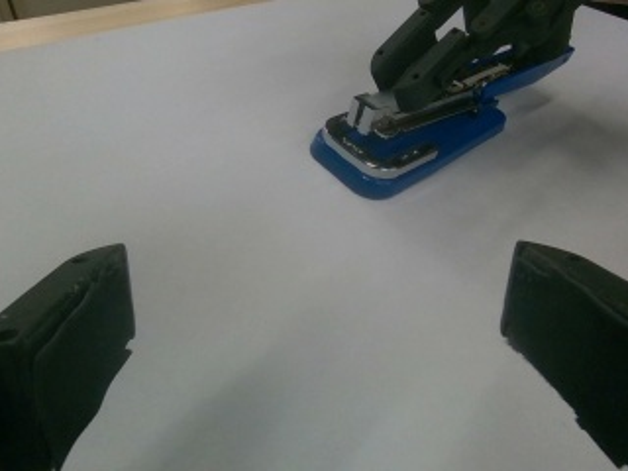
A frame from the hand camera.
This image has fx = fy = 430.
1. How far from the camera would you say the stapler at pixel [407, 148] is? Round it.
24 cm
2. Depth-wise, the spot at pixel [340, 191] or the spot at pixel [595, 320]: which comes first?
The spot at pixel [595, 320]
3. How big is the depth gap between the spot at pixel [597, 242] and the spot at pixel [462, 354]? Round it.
6 cm
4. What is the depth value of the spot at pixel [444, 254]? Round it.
21 cm
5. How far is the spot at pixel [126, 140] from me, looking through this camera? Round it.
23 cm
